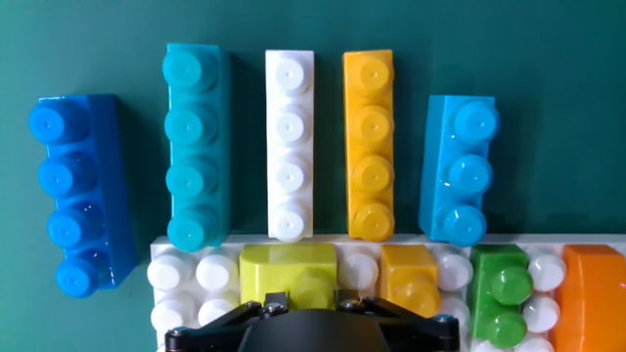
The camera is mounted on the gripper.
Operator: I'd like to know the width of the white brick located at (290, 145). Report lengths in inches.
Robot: 1.2 inches
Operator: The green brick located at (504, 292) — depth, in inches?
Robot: 11.1 inches
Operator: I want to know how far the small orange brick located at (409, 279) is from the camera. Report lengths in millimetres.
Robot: 270 millimetres
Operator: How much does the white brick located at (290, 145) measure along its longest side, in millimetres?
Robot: 122 millimetres
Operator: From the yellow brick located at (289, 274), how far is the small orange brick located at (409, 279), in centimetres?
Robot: 7.5 centimetres
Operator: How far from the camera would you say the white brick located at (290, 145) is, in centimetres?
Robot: 28.4 centimetres
